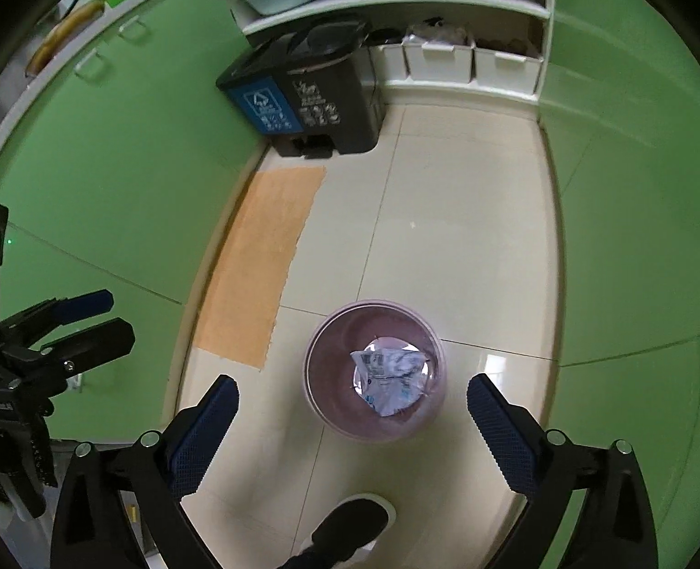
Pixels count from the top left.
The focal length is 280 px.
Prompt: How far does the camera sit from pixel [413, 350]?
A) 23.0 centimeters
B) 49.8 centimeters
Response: B)

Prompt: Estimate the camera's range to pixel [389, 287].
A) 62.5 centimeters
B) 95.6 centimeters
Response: A)

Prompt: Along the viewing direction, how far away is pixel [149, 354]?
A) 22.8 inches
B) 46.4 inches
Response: A)

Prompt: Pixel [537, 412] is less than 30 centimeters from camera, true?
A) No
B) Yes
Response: A)

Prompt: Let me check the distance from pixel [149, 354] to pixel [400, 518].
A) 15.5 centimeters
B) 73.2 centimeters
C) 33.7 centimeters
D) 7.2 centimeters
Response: B)

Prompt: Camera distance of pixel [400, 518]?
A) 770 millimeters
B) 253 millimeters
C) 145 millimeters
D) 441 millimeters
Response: D)

